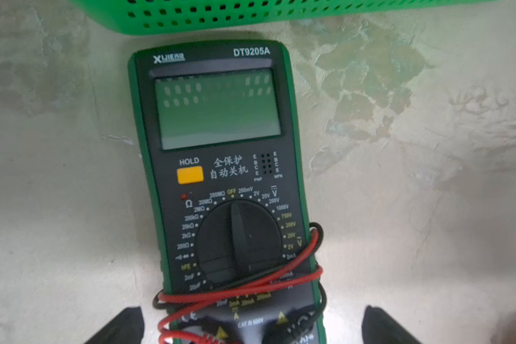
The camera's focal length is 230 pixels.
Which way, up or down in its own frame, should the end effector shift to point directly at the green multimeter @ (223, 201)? up
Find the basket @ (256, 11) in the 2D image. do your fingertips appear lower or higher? lower
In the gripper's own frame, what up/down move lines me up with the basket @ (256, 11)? 112mm up
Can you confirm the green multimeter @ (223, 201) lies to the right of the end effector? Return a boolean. false
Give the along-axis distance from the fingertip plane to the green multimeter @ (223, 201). 37mm
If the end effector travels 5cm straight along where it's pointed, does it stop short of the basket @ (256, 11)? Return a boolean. true
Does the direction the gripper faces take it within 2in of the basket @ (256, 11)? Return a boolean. false
